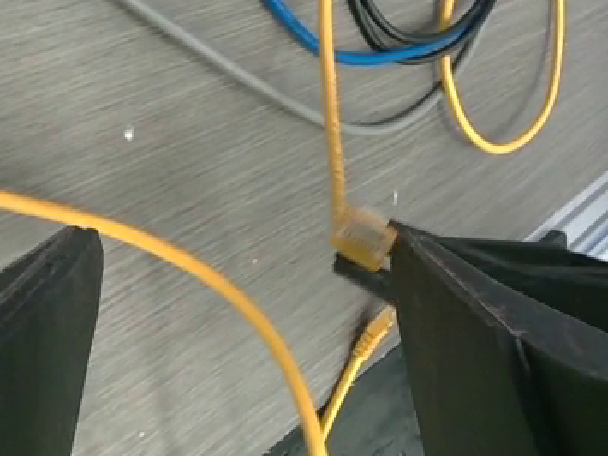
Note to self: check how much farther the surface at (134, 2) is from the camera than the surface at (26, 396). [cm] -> 14.2 cm
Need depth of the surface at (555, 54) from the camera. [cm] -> 50.7 cm
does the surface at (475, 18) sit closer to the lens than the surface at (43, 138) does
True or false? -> False
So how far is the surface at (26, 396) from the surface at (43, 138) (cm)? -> 15.6 cm
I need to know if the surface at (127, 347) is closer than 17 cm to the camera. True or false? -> False
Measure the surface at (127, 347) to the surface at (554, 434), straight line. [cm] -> 23.6 cm
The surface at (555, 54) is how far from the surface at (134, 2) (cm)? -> 36.7 cm
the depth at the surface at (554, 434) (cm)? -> 7.6 cm
